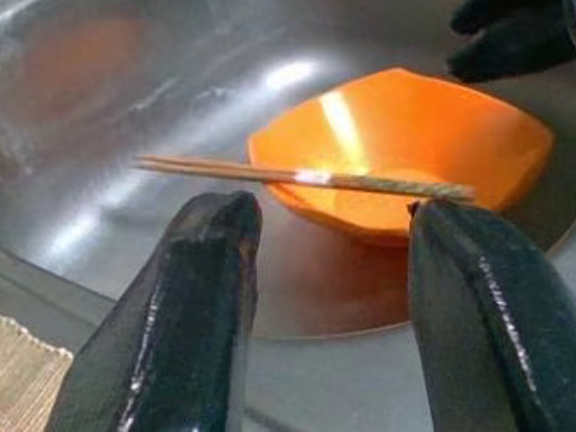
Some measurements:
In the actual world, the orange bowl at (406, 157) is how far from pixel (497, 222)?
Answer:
About 44.6 centimetres apart.
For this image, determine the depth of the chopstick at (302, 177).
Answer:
It's 47.7 centimetres away.
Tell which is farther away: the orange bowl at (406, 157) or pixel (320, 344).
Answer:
the orange bowl at (406, 157)
